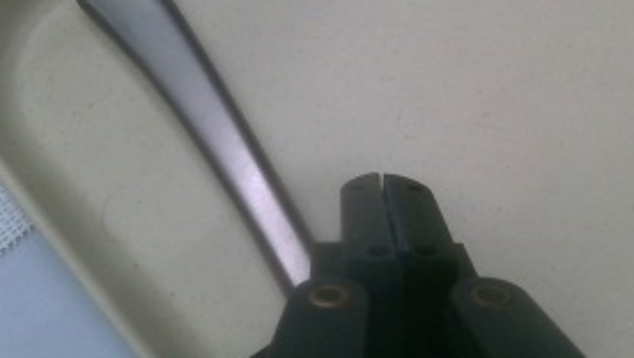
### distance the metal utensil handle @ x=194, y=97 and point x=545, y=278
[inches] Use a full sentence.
In the real scene, the metal utensil handle @ x=194, y=97 and point x=545, y=278 are separated by 3.7 inches, point to point.

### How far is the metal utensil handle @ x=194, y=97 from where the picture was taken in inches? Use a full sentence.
From the viewpoint of this photo, the metal utensil handle @ x=194, y=97 is 4.8 inches away.

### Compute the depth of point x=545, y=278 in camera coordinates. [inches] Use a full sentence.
The estimated depth of point x=545, y=278 from the camera is 4.5 inches.

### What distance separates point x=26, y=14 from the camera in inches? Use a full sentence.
In this image, the depth of point x=26, y=14 is roughly 4.9 inches.

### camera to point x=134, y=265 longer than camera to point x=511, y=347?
Yes

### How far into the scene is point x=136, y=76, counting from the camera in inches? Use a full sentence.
The camera is separated from point x=136, y=76 by 4.9 inches.

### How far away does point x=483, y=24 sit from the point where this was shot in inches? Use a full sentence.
From the viewpoint of this photo, point x=483, y=24 is 5.1 inches away.

